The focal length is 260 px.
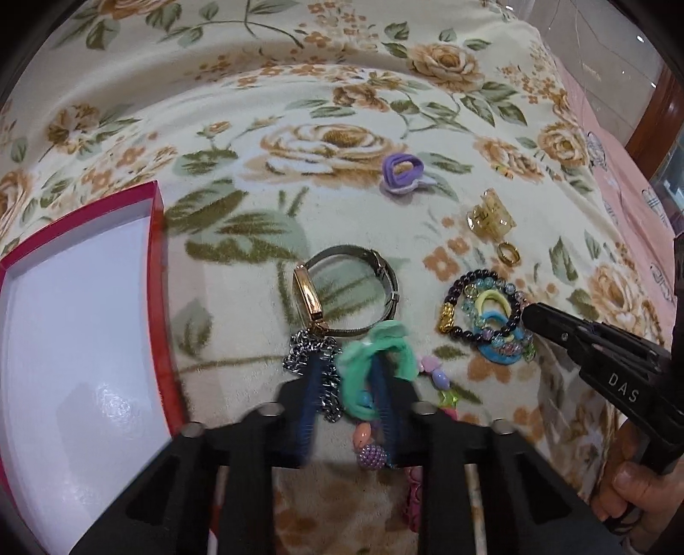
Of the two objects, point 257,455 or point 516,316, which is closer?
point 257,455

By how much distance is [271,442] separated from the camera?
0.068m

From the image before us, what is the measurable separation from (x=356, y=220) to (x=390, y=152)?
4.34 inches

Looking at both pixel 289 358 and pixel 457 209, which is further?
pixel 457 209

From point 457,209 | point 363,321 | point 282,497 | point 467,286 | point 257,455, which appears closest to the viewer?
point 257,455

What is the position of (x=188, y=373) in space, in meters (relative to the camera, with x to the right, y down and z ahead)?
(-0.084, 0.043, 0.117)

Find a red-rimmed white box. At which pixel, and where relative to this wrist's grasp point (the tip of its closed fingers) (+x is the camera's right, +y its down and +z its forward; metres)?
(160,273), offset (-0.116, -0.047, 0.003)

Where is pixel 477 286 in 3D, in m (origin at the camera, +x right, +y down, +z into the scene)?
(0.094, -0.005, 0.172)

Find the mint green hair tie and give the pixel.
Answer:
(376, 350)

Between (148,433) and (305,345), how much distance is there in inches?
4.04

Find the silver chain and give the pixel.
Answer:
(331, 388)

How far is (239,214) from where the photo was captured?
0.175 meters

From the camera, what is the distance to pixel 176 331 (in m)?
0.127

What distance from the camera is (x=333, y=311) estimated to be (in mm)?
149

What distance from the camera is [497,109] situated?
0.393m

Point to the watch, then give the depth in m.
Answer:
[346, 295], 0.155 m

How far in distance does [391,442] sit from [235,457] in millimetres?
45

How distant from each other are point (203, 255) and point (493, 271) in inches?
8.30

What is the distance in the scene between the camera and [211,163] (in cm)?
19.3

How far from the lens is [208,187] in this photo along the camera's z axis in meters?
0.182

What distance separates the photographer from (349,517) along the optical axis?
0.090 meters
